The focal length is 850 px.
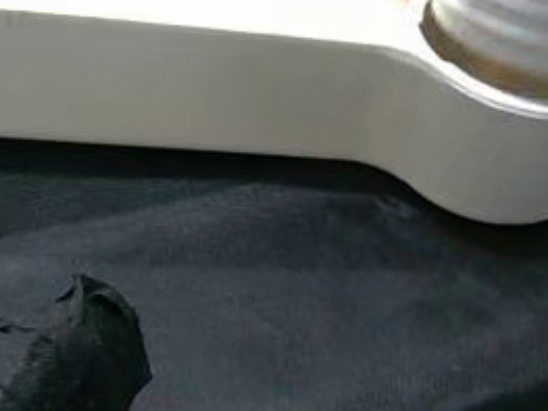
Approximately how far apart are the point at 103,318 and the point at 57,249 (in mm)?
66

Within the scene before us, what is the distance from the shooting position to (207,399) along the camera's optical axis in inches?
5.42

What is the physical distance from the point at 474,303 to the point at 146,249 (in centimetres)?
6.3

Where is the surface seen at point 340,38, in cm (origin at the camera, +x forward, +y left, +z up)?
(16.7, -1.3, 3.3)

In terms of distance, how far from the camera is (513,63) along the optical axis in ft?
0.54

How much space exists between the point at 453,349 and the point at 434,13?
72 millimetres

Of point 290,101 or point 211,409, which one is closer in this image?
point 211,409

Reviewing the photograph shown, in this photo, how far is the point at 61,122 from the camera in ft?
0.58

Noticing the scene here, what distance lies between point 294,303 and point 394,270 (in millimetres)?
22

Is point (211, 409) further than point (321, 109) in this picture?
No

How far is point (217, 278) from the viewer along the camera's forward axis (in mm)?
157

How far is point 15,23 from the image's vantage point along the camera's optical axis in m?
0.17

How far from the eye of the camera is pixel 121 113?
0.572 feet

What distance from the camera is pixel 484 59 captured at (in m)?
0.17

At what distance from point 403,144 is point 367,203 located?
0.57 inches

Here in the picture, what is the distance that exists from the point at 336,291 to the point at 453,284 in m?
0.02

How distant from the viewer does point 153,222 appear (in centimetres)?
16.6

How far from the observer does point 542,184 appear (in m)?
0.17

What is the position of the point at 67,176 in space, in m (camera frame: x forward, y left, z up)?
(0.176, 0.042, 0.006)

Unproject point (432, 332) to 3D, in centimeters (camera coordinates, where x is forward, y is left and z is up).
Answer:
(15.2, -2.9, -2.3)
